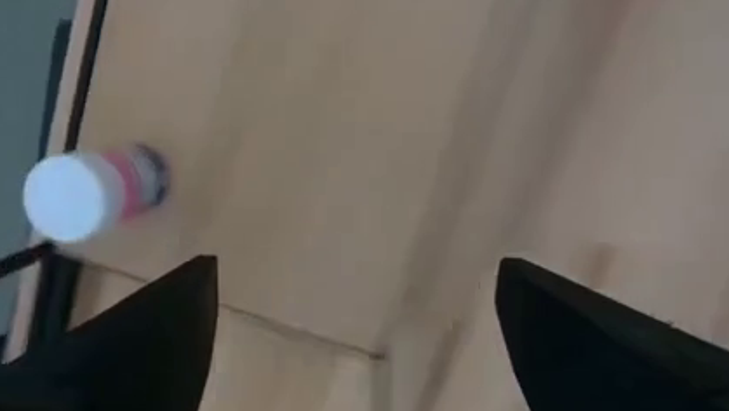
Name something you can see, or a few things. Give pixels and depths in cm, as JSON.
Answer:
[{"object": "pink label", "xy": [127, 178], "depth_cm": 25.4}]

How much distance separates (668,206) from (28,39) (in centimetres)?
128.6

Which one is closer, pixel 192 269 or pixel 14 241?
pixel 192 269

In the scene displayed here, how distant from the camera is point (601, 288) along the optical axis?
0.35 metres

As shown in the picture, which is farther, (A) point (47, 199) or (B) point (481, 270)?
(B) point (481, 270)

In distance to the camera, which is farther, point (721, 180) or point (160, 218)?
point (721, 180)

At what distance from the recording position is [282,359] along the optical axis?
1.199 feet

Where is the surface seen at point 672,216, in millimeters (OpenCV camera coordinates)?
(176, 6, 339)

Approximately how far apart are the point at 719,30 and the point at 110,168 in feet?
1.07

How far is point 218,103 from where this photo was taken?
11.53 inches

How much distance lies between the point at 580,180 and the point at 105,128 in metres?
0.27

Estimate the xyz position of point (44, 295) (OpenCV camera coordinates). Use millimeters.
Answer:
(-206, 58, 346)

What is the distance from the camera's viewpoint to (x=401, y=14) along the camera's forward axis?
0.930 feet

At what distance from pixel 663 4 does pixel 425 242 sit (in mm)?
187

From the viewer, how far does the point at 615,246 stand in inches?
13.52

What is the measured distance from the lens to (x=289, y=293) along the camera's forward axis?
1.014ft

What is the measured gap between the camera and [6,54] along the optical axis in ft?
3.85

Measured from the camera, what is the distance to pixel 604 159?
1.101 ft
